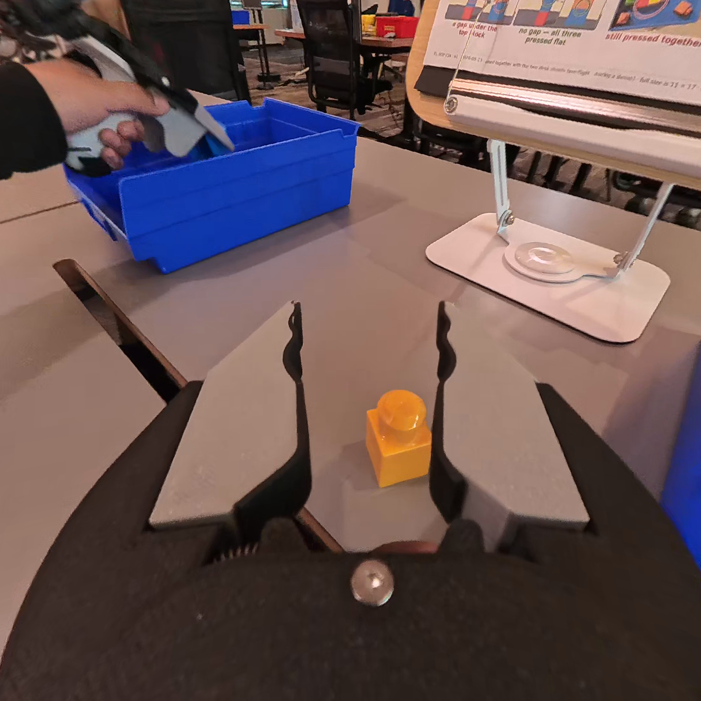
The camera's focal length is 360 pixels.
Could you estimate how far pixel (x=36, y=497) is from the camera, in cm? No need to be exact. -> It's 22cm away.
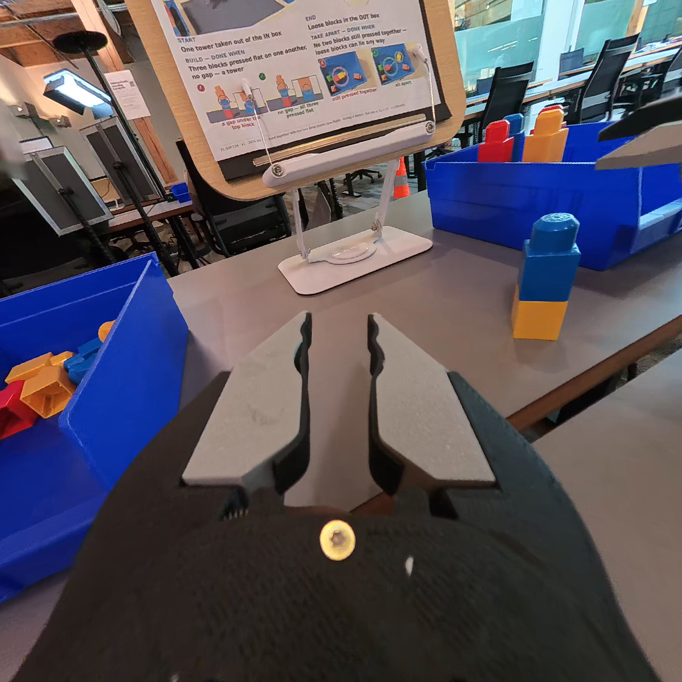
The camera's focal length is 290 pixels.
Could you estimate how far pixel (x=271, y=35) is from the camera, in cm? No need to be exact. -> It's 29cm away.
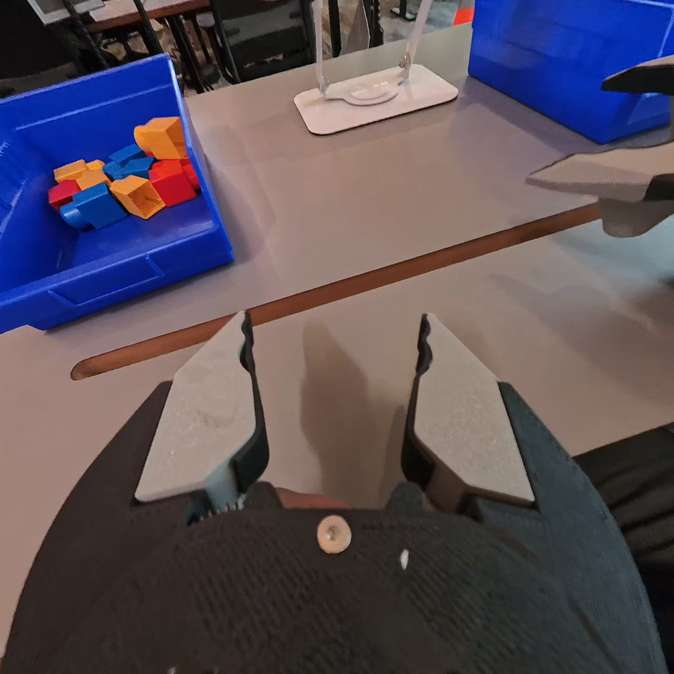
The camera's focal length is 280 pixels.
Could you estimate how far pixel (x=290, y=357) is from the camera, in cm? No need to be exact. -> It's 22cm away.
